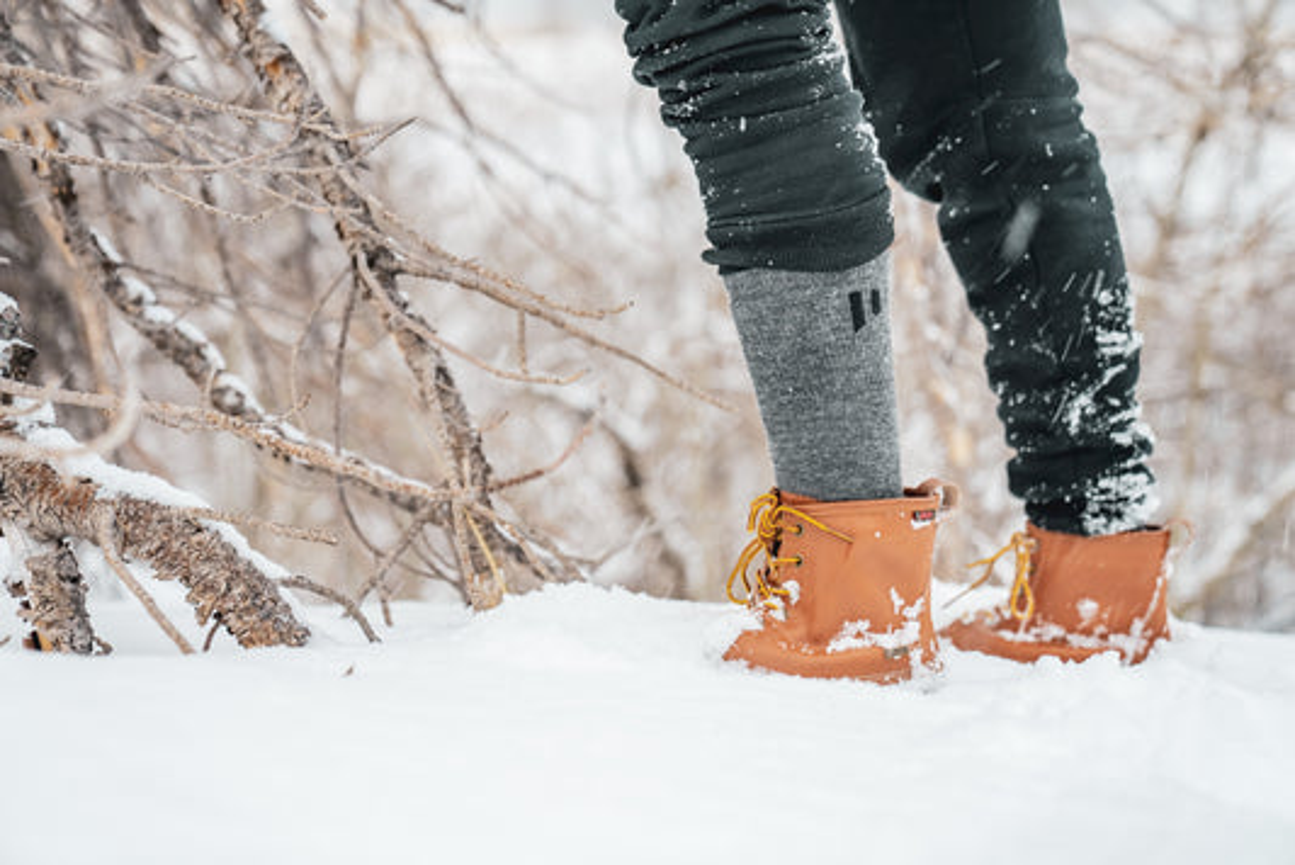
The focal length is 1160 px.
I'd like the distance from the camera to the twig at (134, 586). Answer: The camera is 70.3 centimetres from the twig at (134, 586).
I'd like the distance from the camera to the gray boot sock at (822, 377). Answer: The camera is 81.6 centimetres from the gray boot sock at (822, 377).
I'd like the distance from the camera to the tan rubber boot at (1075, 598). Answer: The camera is 95.1 centimetres from the tan rubber boot at (1075, 598).
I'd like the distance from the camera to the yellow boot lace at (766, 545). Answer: The camera is 87.9 centimetres from the yellow boot lace at (766, 545).
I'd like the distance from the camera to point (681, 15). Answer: The camera is 76.5 centimetres from point (681, 15).
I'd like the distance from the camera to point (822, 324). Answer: The camera is 80.4 centimetres from point (822, 324).
